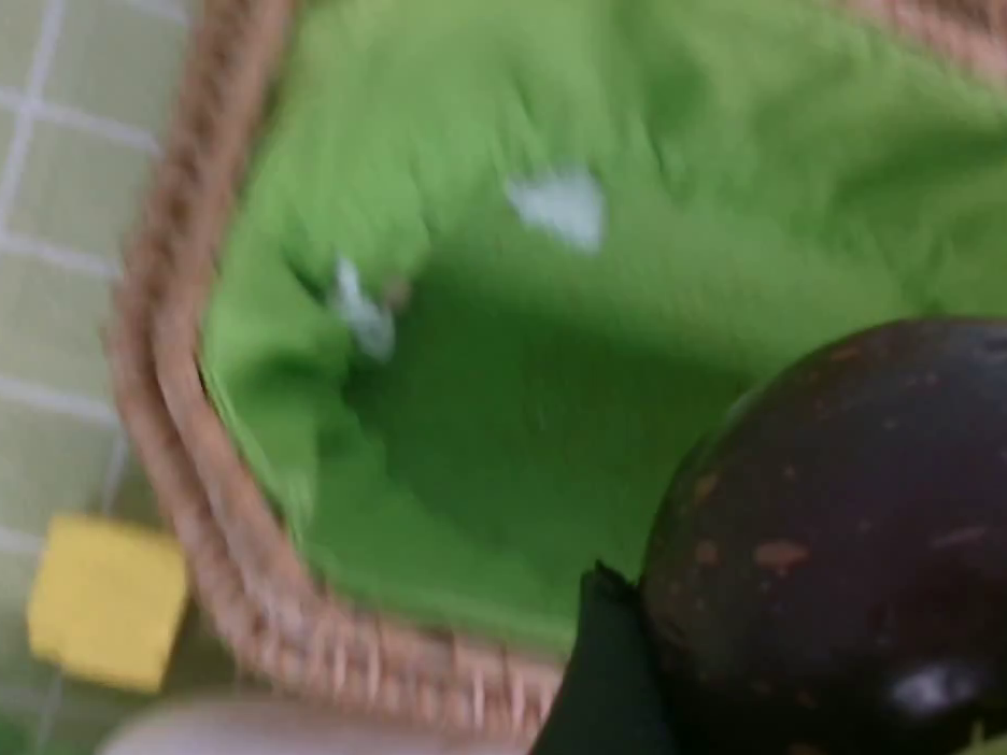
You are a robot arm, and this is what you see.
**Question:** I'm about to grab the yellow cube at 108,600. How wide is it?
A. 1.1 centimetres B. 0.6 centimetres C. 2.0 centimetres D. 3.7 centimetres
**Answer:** D

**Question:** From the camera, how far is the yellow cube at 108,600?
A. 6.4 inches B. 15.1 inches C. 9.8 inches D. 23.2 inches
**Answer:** C

